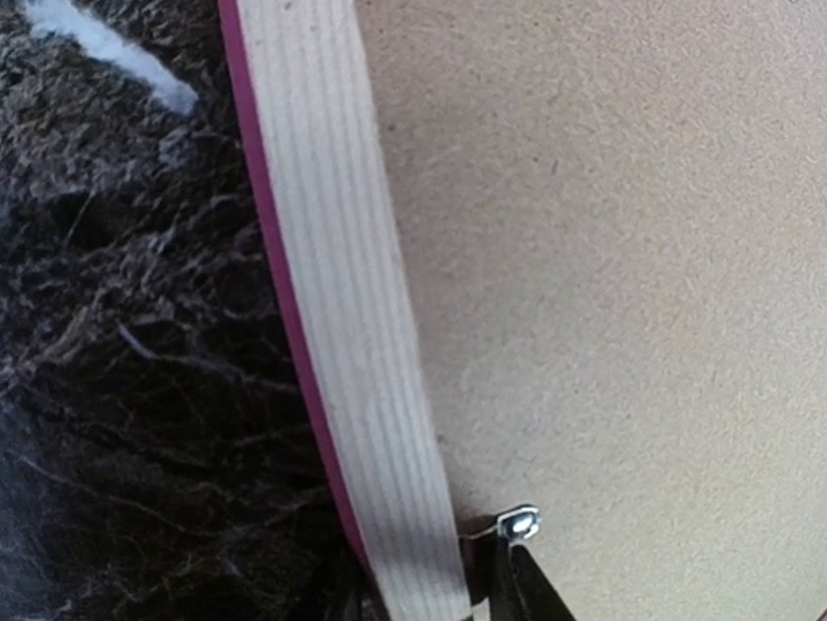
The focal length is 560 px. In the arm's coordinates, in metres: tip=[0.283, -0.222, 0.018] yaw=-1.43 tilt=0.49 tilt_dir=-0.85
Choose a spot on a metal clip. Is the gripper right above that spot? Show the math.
Metal clip: at (517, 523)
Going straight down, the gripper lands at: (425, 570)
Gap right in the picture ~ 0.020 m
Gap up in the picture ~ 0.004 m
Picture right, in the arm's axes = (cos(yaw), sin(yaw)) = (cos(-1.43), sin(-1.43)) = (0.140, -0.990)
Picture up, in the arm's axes = (-sin(yaw), cos(yaw)) = (0.990, 0.140)
Move = gap right * picture right + gap up * picture up = 0.020 * (0.140, -0.990) + 0.004 * (0.990, 0.140) = (0.007, -0.019) m
Goal = tip + move = (0.283, -0.222) + (0.007, -0.019) = (0.290, -0.241) m
Distance to move = sqrt(0.007**2 + (-0.019)**2) = 0.02025 m
Lined up (within 0.02 m)? 0.02025 >= 0.02, so no
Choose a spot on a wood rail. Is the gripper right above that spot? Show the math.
Wood rail: at (338, 291)
Going straight down, the gripper lands at: (425, 570)
Gap right in the picture ~ -0.014 m
Gap up in the picture ~ 0.055 m
Picture right, in the arm's axes = (cos(yaw), sin(yaw)) = (cos(-1.43), sin(-1.43)) = (0.140, -0.990)
Picture up, in the arm's axes = (-sin(yaw), cos(yaw)) = (0.990, 0.140)
Move = gap right * picture right + gap up * picture up = -0.014 * (0.140, -0.990) + 0.055 * (0.990, 0.140) = (0.052, 0.022) m
Goal = tip + move = (0.283, -0.222) + (0.052, 0.022) = (0.335, -0.200) m
Distance to move = sqrt(0.052**2 + 0.022**2) = 0.056 m
Lined up (within 0.02 m)? 0.056 >= 0.02, so no
